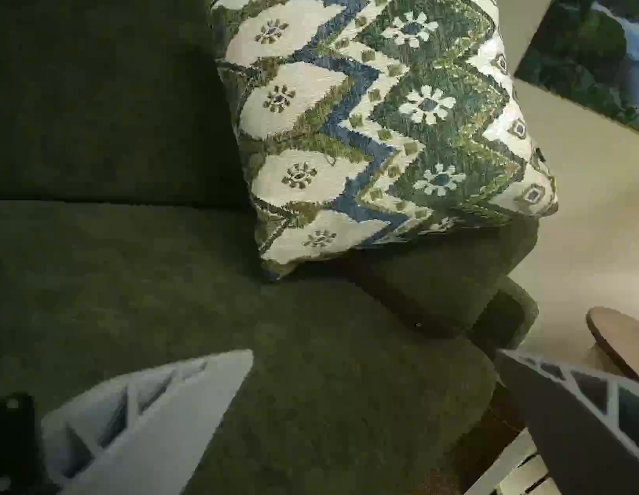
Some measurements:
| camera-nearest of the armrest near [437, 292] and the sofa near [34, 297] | sofa |
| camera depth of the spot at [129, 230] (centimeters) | 56.1 |
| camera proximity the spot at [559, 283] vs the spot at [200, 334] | spot at [200, 334] |
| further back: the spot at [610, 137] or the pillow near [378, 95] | spot at [610, 137] |
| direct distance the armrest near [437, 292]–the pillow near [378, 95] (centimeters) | 28.6 |
